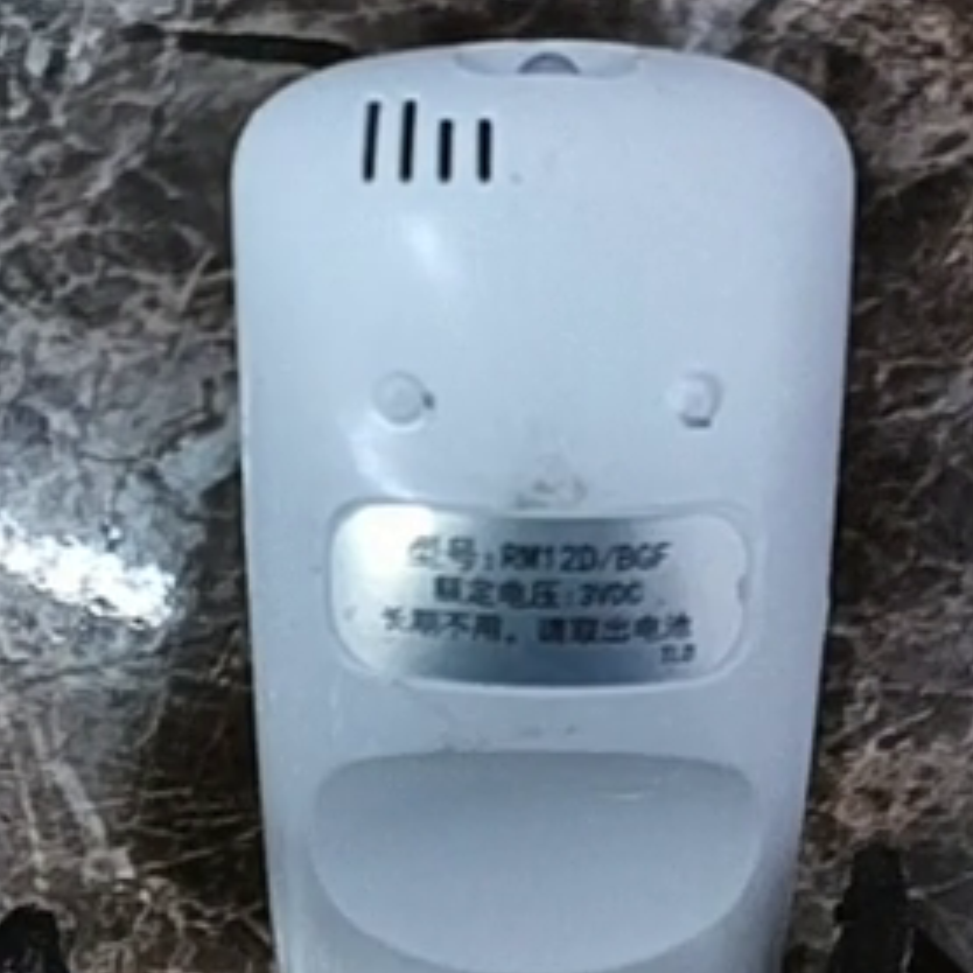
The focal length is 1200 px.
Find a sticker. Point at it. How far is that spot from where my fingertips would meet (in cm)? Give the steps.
Where the fingertips would meet: pixel (447, 970), depth ≈ 9.4 cm
Sticker: pixel (449, 596), depth ≈ 7.9 cm
Forward = object depth − fingertip depth = 7.9 − 9.4 = -1.5 cm
Right of the fingertips ≈ 0.0 cm
Down from the fingertips ≈ -3.6 cm
Distance = √(forward² + right² + down²) = √((-1.5)² + 0.0² + (-3.6)²) = 3.9 cm
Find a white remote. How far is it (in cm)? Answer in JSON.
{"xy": [540, 274], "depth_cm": 7.5}
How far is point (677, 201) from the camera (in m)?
0.07
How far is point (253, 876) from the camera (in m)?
0.11
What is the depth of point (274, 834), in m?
0.09
